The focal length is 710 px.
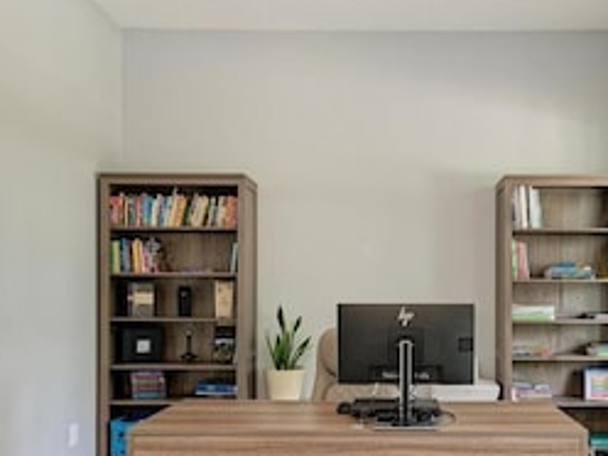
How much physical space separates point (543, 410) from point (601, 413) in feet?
5.98

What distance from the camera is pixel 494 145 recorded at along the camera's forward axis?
14.7 feet

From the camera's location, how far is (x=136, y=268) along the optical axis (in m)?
4.36

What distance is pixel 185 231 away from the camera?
4477 mm

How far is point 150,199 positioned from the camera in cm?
441

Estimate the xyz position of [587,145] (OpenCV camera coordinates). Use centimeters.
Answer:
(184, -53, 442)

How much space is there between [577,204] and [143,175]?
2.65 meters

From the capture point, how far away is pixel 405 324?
2.63m

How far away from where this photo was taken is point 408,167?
14.9 feet

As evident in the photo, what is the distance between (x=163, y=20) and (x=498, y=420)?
332 centimetres

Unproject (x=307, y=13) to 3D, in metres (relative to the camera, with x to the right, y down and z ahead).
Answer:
(0.05, -1.27, 4.38)

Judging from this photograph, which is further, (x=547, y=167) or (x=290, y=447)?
(x=547, y=167)

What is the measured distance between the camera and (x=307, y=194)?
4616mm

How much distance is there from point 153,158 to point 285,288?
119 cm

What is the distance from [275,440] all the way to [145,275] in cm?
216

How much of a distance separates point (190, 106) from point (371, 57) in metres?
1.21

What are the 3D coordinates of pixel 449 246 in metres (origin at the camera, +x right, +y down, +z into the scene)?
(0.95, 0.12, 4.46)

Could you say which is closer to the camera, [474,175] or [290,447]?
[290,447]

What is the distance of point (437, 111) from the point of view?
14.9ft

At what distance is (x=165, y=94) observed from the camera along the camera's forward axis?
4784mm
